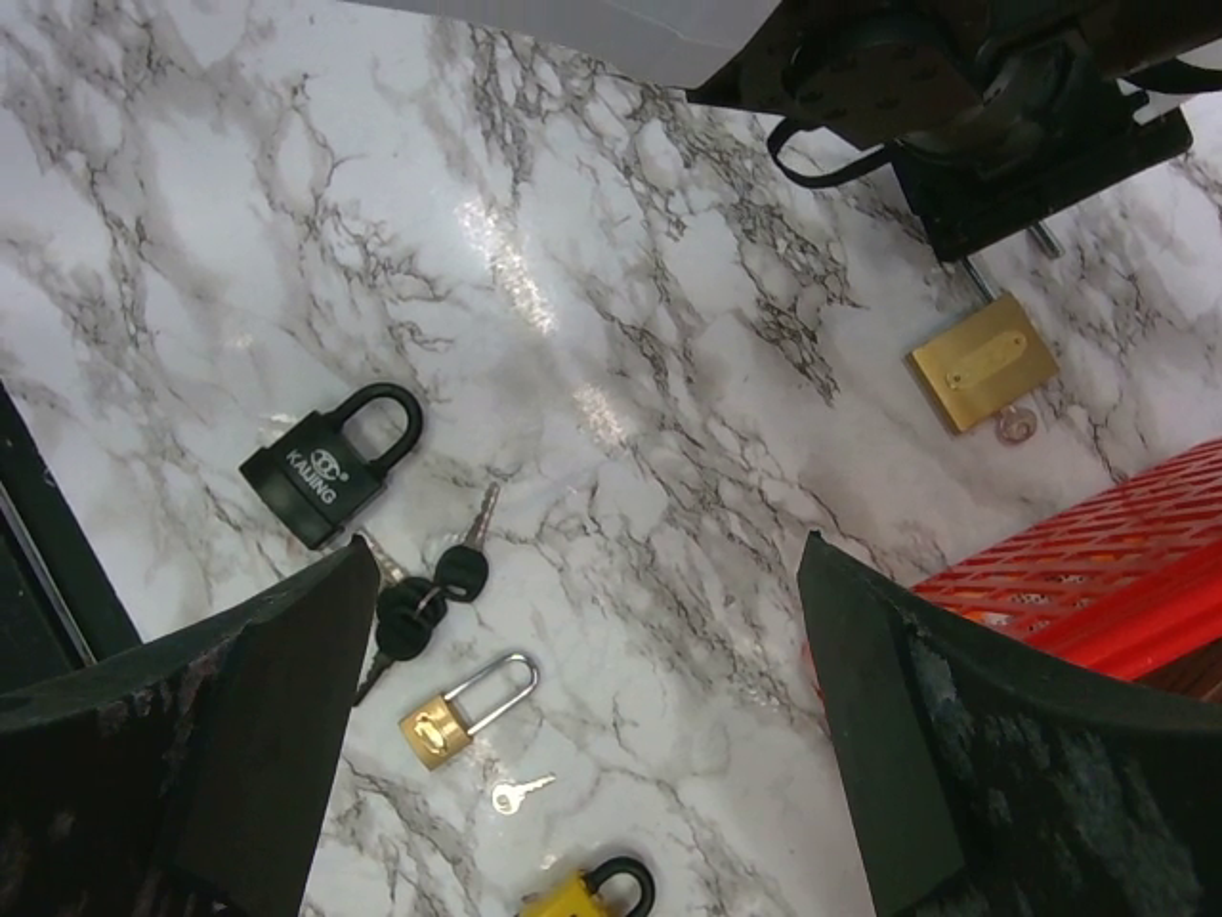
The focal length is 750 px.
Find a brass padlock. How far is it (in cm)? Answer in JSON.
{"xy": [434, 730], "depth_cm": 37.6}
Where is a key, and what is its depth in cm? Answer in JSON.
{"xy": [506, 793], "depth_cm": 38.5}
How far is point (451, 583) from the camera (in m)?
0.384
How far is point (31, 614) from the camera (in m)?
0.387
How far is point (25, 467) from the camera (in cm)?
39.3
